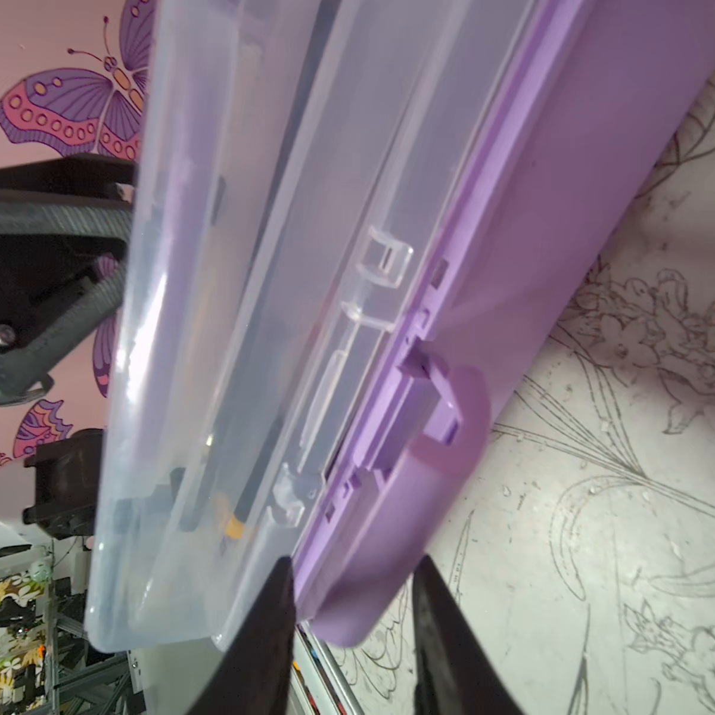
Q1. TCP to the lilac handle, side/vertical/depth components, in inches?
A1. Right: 0.3 inches, up: 0.3 inches and back: 0.2 inches

Q2. alignment move for the lilac toolbox near (398, 159), in inches?
A2. Right: 0.3 inches and up: 3.3 inches

Q3. Approach-axis distance from fingertips to the lilac toolbox near (398, 159), please. I need it in inches.
A3. 0.9 inches

